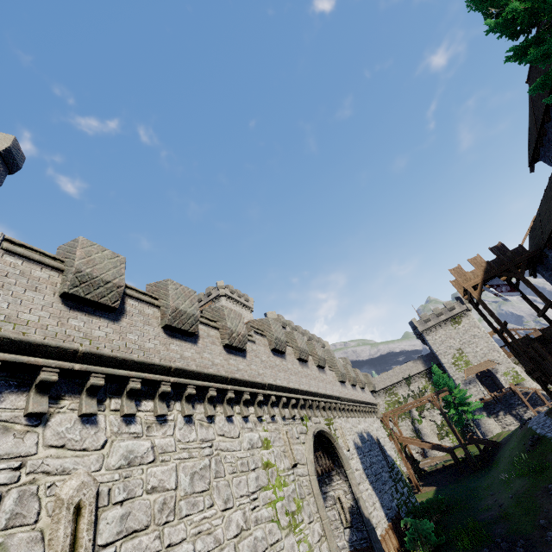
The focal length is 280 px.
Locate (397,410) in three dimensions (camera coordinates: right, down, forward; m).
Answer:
(14.42, 15.96, 32.84)

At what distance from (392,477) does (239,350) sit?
1958 cm

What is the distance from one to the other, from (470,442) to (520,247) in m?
20.8

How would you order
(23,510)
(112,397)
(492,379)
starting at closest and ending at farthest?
(23,510), (112,397), (492,379)

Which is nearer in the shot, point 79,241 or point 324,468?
point 79,241

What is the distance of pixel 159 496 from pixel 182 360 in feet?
11.4

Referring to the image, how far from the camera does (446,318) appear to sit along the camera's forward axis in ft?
182

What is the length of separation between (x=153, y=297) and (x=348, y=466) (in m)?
14.7

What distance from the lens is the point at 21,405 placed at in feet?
17.8

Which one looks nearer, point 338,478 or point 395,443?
point 338,478

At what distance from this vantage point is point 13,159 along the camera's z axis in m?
15.0

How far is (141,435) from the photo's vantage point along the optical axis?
7113 millimetres

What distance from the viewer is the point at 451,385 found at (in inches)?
1462

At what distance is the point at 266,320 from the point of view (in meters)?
15.6

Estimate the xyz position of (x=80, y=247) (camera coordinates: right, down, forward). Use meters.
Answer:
(-5.20, -0.75, 7.35)

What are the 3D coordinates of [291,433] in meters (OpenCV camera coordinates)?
(0.71, 7.42, 13.02)

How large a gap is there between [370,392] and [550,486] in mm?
16713

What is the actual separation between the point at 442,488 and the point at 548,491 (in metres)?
17.1

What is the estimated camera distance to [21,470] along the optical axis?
4.96m

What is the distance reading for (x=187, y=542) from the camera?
21.8 ft

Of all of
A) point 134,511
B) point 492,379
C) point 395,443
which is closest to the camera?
point 134,511

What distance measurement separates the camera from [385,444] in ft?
83.3

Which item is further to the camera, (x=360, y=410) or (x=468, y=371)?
(x=468, y=371)
